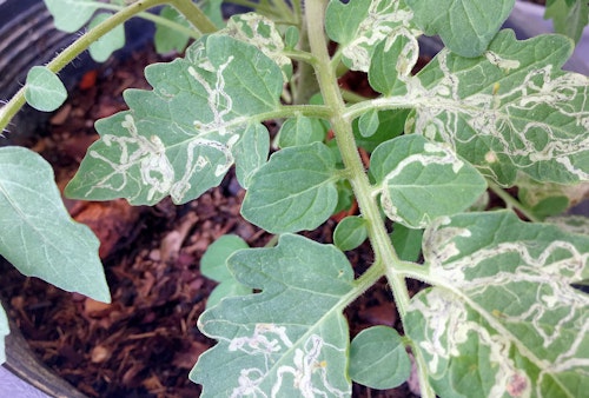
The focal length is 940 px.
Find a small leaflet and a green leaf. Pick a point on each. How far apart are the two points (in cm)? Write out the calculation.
Small leaflet: at (423, 180), depth ≈ 24.2 cm
Green leaf: at (182, 125), depth ≈ 25.7 cm
Offset in the image plane ≈ 6.6 cm
Depth offset = 25.7 - 24.2 = 1.5 cm
Straight-line distance = sqrt(offset in the image plane^2 + depth offset^2) = sqrt(6.6^2 + 1.5^2) = 6.8 cm
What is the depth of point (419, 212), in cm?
24.2
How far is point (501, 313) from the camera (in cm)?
22.1
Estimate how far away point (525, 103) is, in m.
0.256
